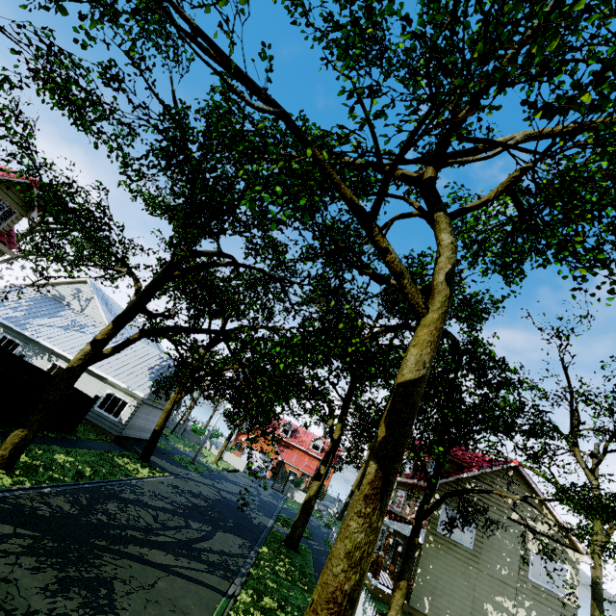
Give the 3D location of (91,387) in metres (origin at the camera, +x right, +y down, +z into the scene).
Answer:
(-15.16, 5.57, 21.61)

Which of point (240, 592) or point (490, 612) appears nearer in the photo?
point (240, 592)

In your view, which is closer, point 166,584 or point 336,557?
point 336,557

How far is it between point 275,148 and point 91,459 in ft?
53.0

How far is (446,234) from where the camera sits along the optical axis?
8.27m

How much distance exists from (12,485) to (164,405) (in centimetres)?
1580

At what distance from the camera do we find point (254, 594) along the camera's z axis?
1024 cm

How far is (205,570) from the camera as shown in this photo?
10156mm

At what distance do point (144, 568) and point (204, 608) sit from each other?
1967 mm

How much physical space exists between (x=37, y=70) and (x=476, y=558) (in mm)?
28411

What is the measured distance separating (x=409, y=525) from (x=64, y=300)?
3249 centimetres

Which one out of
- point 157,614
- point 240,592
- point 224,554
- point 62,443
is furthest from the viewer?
point 62,443

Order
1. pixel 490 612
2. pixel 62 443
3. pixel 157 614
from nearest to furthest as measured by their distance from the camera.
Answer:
pixel 157 614 < pixel 62 443 < pixel 490 612

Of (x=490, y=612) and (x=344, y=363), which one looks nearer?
(x=344, y=363)

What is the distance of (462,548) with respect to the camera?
17062 millimetres

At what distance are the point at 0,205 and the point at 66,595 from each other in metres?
15.9

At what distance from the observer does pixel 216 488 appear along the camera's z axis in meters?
22.8

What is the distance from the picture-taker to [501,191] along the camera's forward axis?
870 centimetres

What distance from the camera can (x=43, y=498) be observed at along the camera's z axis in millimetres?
9445

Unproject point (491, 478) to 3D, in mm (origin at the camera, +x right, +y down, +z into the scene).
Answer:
(11078, 10322, 18609)

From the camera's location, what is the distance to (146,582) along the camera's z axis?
7.97 m

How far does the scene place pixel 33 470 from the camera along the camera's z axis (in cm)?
1062

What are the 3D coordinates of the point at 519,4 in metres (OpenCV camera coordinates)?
(2.92, -4.19, 4.25)
